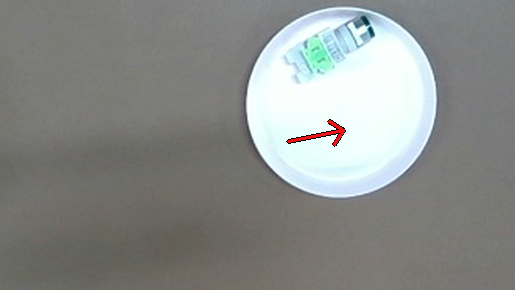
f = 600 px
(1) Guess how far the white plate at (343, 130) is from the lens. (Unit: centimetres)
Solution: 60.5
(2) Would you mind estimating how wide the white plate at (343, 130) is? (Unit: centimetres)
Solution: 18.4
